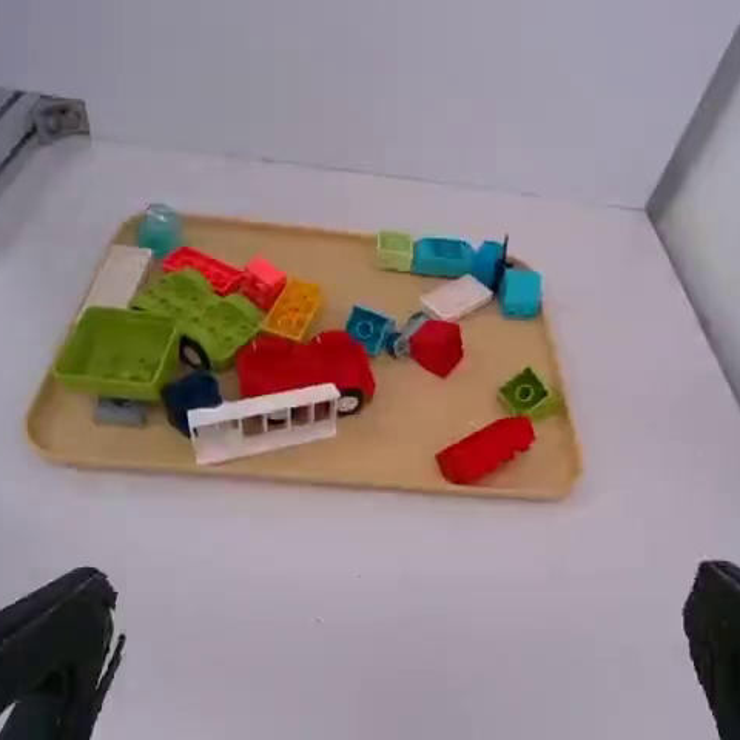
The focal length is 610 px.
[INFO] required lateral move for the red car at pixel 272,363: left
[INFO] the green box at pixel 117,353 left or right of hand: left
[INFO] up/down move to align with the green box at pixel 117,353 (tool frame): down: 9.6 cm
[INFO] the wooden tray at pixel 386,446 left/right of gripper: left
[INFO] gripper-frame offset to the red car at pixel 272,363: left: 9.2 cm / down: 10.5 cm / forward: 31.9 cm
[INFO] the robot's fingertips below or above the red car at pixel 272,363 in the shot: below
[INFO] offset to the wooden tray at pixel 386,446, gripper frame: left: 1.2 cm / down: 15.9 cm / forward: 29.6 cm
